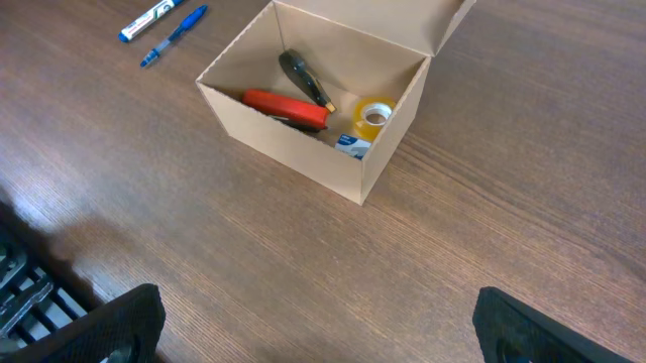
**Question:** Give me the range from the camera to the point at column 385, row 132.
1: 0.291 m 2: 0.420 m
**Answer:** 1: 0.291 m

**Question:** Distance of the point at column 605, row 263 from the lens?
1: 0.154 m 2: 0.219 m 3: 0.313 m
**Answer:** 3: 0.313 m

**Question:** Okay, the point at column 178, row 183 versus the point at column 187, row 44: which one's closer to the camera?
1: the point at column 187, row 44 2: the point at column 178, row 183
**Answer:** 2: the point at column 178, row 183

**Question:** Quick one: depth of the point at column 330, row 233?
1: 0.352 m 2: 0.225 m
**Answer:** 1: 0.352 m

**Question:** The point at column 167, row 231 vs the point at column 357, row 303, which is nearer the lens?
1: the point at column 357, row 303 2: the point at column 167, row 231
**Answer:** 1: the point at column 357, row 303

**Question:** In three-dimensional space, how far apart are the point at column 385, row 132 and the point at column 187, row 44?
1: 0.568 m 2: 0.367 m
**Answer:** 2: 0.367 m

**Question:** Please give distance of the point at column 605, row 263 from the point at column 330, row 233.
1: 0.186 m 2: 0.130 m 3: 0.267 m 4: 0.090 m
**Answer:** 3: 0.267 m

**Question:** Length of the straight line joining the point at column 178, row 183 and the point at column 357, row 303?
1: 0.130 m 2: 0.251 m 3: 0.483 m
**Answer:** 2: 0.251 m

